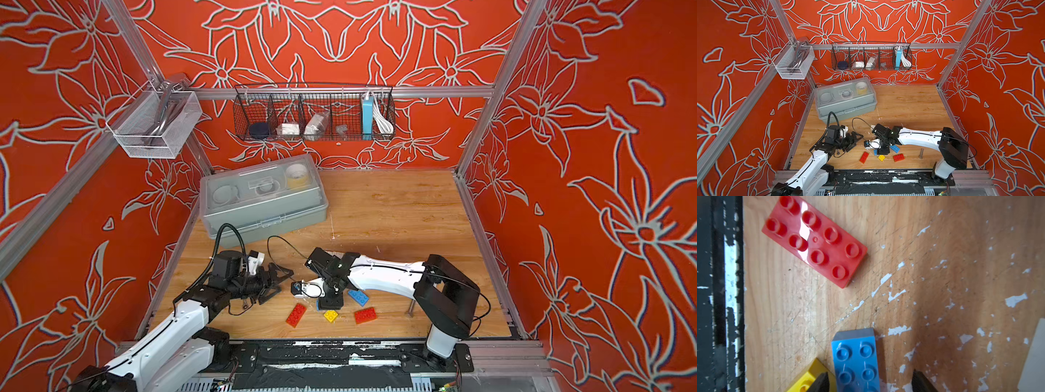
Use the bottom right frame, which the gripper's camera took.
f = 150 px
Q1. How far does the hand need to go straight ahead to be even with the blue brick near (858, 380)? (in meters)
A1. Still 0.008m.

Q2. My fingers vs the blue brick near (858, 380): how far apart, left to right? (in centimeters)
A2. Looks like 1.0cm to the left.

